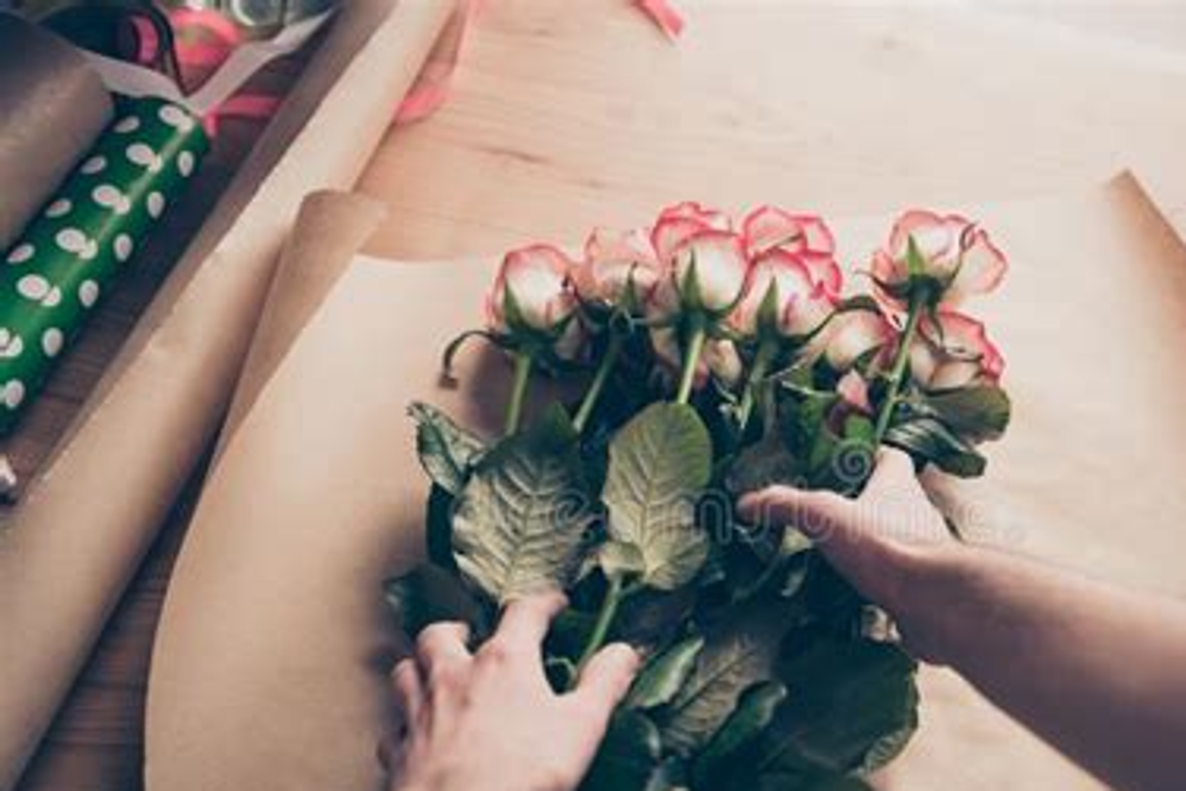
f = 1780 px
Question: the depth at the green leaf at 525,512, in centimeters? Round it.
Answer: 81 cm

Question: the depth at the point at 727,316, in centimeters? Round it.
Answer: 85 cm

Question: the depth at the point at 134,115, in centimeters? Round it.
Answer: 98 cm

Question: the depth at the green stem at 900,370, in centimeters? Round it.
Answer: 88 cm

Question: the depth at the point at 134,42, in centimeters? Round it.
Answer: 100 cm

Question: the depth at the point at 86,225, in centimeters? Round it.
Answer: 93 cm

